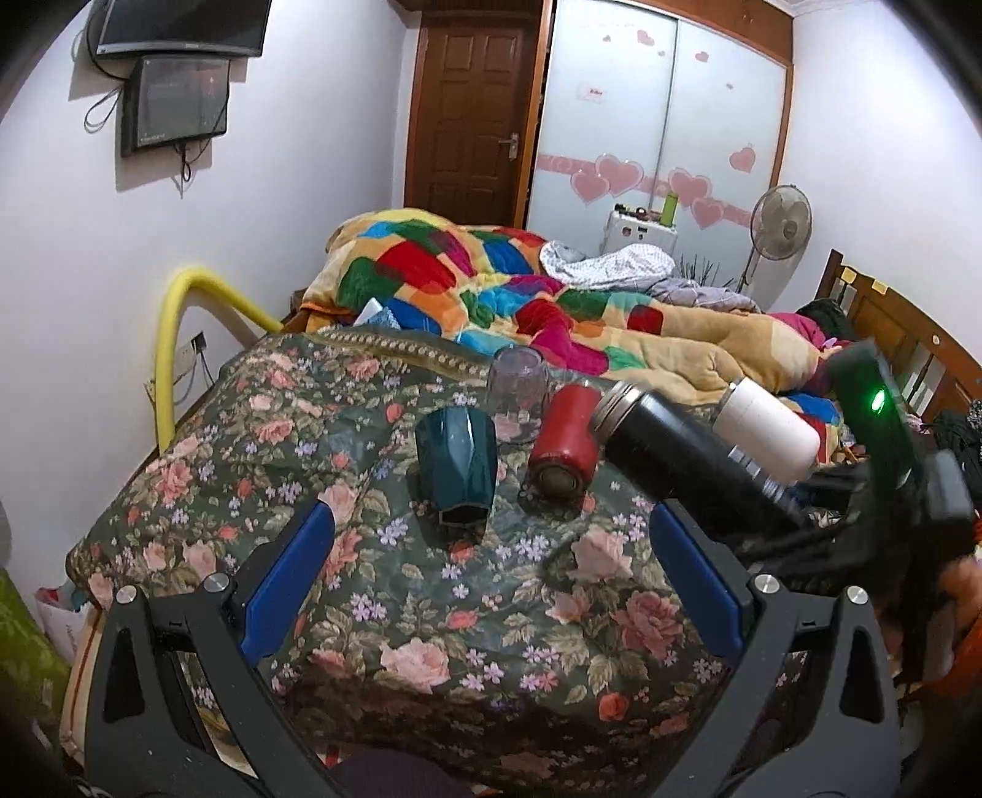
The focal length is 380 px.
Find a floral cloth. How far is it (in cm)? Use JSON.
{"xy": [533, 652], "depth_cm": 22.4}
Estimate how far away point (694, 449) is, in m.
0.19
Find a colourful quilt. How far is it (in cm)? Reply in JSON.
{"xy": [475, 286], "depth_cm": 87.6}
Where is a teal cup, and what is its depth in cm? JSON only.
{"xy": [455, 439], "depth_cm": 30.1}
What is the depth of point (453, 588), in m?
0.26
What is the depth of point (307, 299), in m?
0.80
